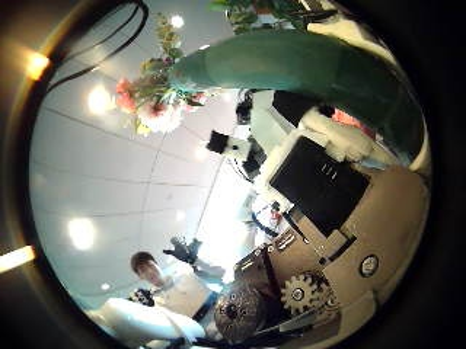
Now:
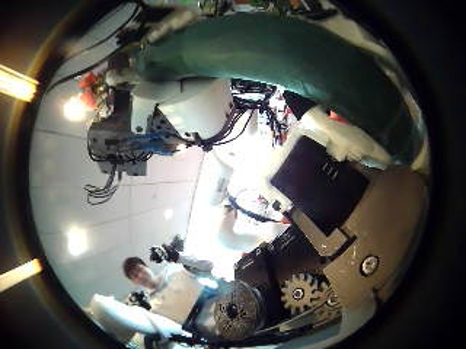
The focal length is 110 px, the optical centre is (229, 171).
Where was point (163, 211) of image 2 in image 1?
[177, 212]
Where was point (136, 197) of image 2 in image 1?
[152, 195]
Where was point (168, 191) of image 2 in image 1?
[184, 193]
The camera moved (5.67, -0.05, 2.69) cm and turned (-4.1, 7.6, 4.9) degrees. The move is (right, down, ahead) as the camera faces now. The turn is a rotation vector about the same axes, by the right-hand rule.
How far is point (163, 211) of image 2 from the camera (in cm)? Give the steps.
Same point in image 1: (177, 212)
Lens distortion: too large to triangulate
Depth by eye ≈ 217.2 cm
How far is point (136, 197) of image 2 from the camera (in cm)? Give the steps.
Same point in image 1: (152, 195)
Lens distortion: too large to triangulate
Depth by eye ≈ 146.4 cm
